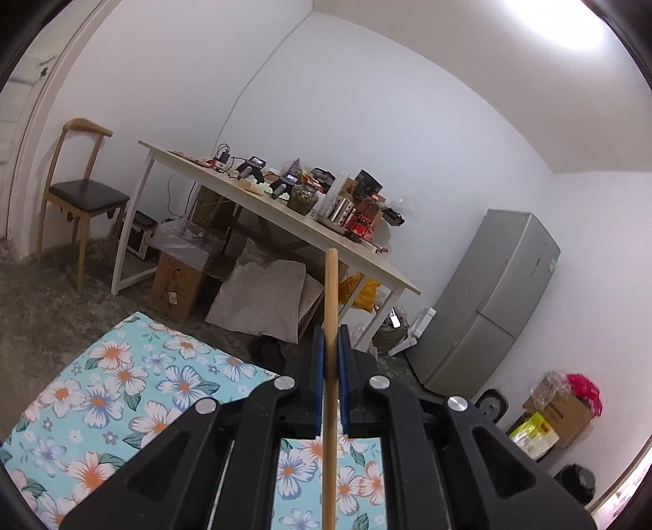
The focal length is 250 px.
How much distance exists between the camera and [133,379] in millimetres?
224

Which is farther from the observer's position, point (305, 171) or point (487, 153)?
point (487, 153)

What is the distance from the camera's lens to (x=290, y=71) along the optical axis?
1696 millimetres

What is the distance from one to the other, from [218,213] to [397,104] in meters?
1.727

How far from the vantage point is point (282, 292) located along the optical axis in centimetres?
132.3

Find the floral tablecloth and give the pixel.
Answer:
(122,387)

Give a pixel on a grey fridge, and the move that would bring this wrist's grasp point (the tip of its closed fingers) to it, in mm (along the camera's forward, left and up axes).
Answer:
(489, 301), offset (1372, -1155, -159)

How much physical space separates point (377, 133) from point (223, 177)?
4.978 feet

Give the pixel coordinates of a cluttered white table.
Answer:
(379,269)

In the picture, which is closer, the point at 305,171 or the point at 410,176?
the point at 305,171

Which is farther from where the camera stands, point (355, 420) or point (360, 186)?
point (360, 186)

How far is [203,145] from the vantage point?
68.95 inches

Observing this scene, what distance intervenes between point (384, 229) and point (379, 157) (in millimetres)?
604

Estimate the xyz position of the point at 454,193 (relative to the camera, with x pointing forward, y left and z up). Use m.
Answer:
(1.919, -1.132, 0.708)

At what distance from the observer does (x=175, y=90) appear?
105.0 cm

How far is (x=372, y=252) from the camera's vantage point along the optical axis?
46.40 inches

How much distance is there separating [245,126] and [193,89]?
2.159ft

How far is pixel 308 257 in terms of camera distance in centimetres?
174.7

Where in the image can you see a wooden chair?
(81, 195)

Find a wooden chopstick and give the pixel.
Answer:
(331,293)

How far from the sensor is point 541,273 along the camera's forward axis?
1.447 m

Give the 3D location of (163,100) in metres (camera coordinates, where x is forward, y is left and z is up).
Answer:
(1.016, 0.999, 1.069)
